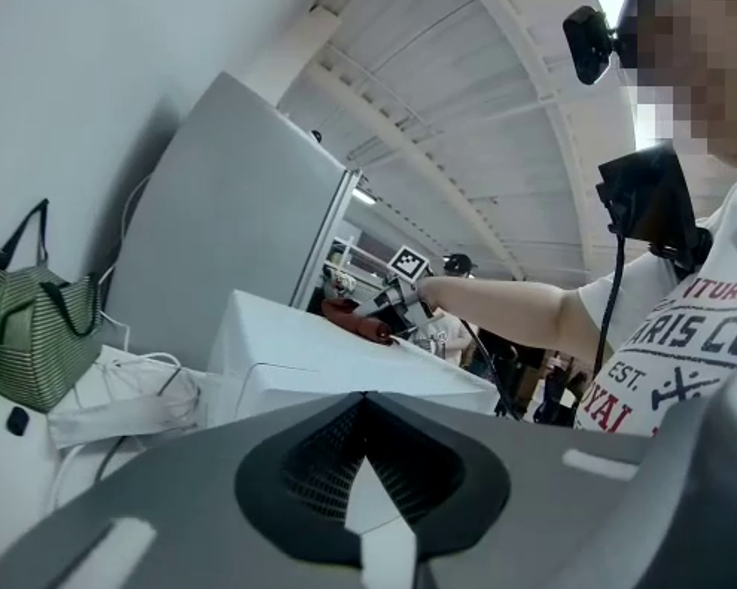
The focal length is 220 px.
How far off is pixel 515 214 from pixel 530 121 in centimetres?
157.9

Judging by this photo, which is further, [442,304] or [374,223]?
[374,223]

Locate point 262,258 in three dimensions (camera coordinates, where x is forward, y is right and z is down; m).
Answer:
(0.600, -0.303, -0.104)

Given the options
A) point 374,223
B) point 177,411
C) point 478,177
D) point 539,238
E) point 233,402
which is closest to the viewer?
point 233,402

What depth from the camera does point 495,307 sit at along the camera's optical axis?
0.352m

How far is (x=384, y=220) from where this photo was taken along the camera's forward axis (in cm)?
448.1

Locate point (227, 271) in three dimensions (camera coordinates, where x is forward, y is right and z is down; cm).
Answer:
(53.3, -37.6, -6.0)

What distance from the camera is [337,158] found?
2.992 meters

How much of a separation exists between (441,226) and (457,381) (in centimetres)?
406.8

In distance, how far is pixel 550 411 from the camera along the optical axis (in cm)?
232.5

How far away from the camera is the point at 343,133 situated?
94.08 inches

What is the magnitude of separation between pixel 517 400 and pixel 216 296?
443.3cm

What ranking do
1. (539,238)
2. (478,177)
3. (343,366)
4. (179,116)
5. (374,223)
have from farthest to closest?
(374,223) > (539,238) > (478,177) > (179,116) > (343,366)

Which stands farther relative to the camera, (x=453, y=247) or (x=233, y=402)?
(x=453, y=247)

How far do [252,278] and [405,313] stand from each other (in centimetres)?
43.6

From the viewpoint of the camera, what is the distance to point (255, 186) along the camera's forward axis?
530mm

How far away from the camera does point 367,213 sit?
14.010 ft

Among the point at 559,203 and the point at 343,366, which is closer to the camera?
the point at 343,366

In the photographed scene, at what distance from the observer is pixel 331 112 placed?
207.7 centimetres

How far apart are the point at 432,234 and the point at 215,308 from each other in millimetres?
4419

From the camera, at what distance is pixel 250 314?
0.838 feet

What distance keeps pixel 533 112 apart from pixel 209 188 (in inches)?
89.20

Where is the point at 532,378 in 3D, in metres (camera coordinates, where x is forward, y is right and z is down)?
(3.245, 2.778, 1.434)
